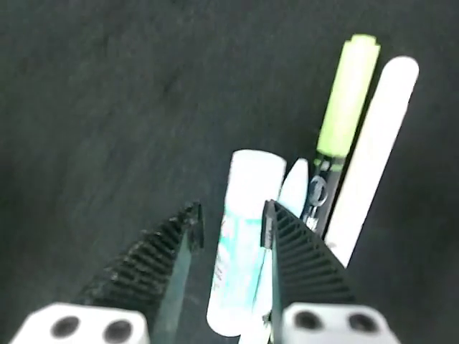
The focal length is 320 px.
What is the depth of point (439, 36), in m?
0.111
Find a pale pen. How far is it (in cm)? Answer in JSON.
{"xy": [295, 183], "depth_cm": 12.5}
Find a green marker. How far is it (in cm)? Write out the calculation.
Position in the image: (348, 94)
Edges: (321, 128), (353, 138)
Size in the image = √((353 - 321)² + (138 - 128)²) = 34 px
Actual size ≈ 1.2 cm
Distance from the camera = focal length × actual size / size in the image = 320 × 1.2 / 34 = 11.3 cm
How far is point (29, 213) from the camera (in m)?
0.139
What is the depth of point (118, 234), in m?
0.142
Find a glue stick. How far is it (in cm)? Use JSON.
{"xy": [238, 251], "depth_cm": 12.7}
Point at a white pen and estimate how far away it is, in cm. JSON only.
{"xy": [373, 143], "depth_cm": 11.7}
